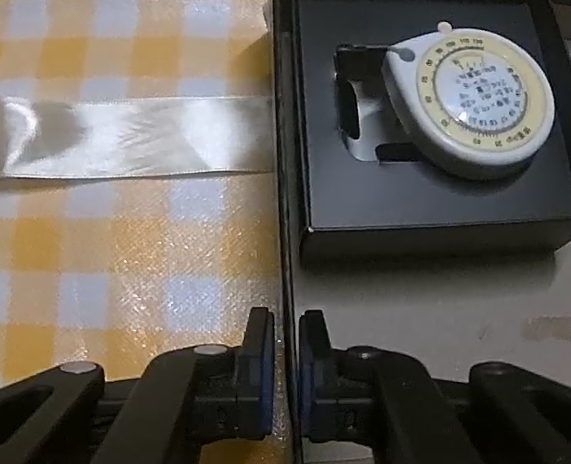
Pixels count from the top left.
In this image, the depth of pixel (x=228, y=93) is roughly 23 centimeters.
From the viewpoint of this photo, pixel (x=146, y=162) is 22 centimeters away.
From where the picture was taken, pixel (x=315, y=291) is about 21 centimeters away.
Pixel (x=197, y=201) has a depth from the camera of 22 centimeters.
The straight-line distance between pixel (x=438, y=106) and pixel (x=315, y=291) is 7 centimeters.
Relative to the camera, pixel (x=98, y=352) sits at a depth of 20 centimeters.
